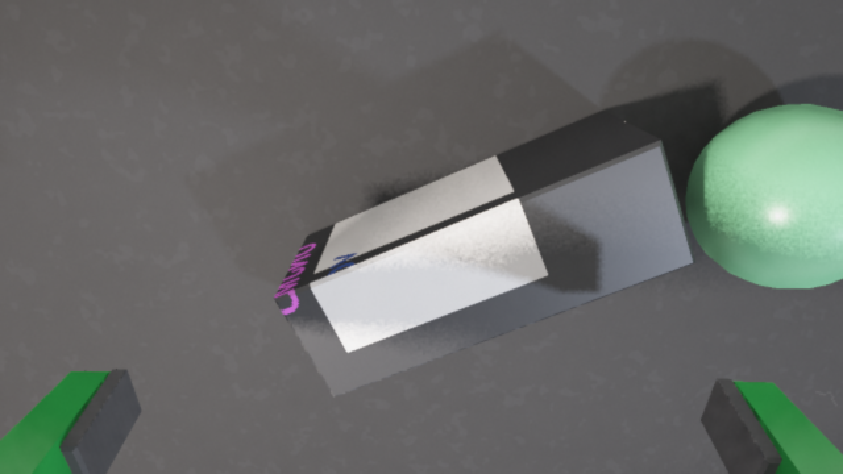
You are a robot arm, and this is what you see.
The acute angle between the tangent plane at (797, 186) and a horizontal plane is 37°.
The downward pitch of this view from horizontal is 68°.
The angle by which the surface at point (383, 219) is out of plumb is 0°.
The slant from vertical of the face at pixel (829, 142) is 40°.
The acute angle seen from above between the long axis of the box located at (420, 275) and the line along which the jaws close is 25°.
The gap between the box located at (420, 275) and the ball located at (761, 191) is 7 mm.
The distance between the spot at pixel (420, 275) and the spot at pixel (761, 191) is 68 mm.
